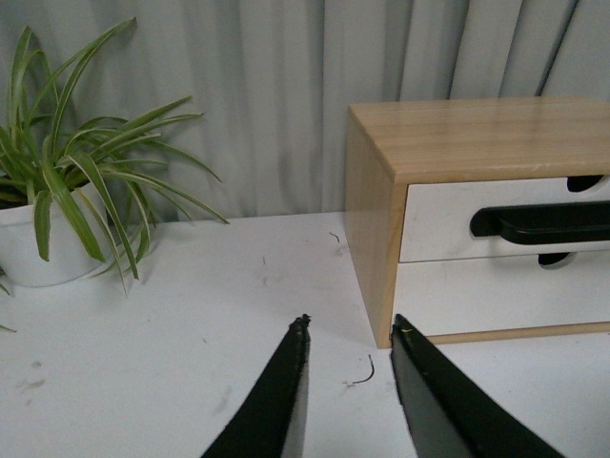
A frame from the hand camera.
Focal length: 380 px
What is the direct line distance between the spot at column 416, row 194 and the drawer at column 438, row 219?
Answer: Straight line: 35 mm.
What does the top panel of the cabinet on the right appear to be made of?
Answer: Light brown wood
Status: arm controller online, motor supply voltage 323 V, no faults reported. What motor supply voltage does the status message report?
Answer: The reported motor supply voltage is 323 V.
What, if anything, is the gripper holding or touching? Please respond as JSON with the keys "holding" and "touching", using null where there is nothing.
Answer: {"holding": null, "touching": null}
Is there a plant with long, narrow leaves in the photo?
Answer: Yes, a plant with long, narrow leaves is visible on the left.
